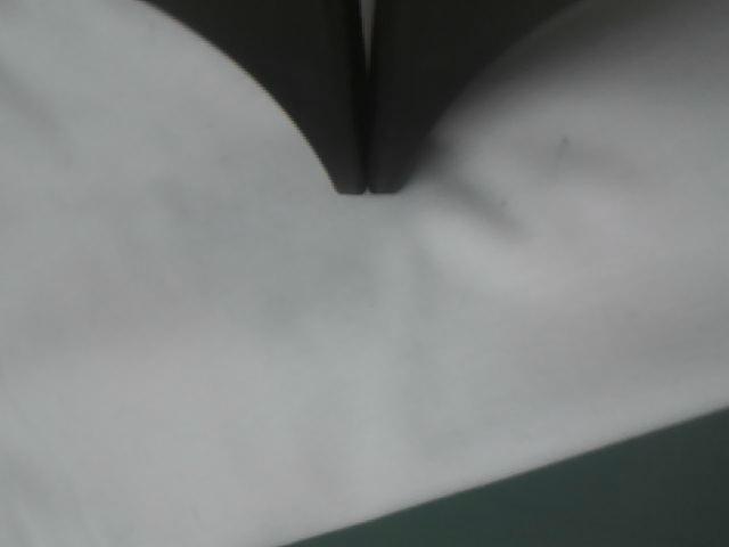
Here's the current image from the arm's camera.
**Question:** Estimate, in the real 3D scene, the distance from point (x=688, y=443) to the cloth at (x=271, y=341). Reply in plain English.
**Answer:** Between point (x=688, y=443) and the cloth at (x=271, y=341), the distance is 3.8 inches.

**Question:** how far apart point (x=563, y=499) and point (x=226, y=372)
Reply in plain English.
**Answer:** The actual distance between point (x=563, y=499) and point (x=226, y=372) is close to 3.5 inches.

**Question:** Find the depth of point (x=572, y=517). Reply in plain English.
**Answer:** From the lens, point (x=572, y=517) is about 4.7 inches away.

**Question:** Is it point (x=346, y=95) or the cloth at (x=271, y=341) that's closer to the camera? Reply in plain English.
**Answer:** Of point (x=346, y=95) and the cloth at (x=271, y=341), nearest the camera position is point (x=346, y=95).

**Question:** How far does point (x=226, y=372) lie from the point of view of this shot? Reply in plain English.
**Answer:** The distance from the camera to point (x=226, y=372) is 6.0 inches.

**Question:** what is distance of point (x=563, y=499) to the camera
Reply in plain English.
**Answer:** Along the camera's viewing axis, point (x=563, y=499) is 4.7 inches out.

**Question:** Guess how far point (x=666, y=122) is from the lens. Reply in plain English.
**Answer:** Point (x=666, y=122) lies at roughly 4.1 inches from the camera.

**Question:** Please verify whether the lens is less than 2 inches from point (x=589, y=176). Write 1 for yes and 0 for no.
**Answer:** 0

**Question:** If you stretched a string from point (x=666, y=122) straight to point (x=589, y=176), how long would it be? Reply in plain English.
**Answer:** A string stretched from point (x=666, y=122) to point (x=589, y=176) would measure 0.6 inches.

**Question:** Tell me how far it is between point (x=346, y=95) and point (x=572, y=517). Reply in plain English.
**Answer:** The distance separating point (x=346, y=95) and point (x=572, y=517) is roughly 3.7 inches.

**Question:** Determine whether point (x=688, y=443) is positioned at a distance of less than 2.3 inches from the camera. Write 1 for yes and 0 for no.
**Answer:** 0

